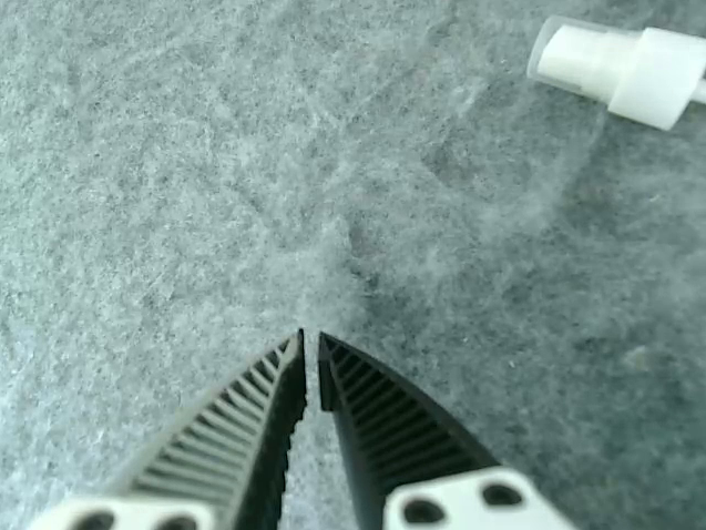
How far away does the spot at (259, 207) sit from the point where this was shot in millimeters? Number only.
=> 155
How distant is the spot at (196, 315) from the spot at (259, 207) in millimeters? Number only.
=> 39
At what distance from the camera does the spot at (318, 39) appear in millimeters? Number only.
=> 152
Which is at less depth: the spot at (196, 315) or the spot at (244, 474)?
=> spot at (244, 474)
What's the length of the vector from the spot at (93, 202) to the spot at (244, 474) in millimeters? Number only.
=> 128
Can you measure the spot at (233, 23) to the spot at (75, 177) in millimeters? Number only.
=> 77
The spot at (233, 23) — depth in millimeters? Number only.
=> 164
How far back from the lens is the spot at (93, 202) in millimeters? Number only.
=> 173
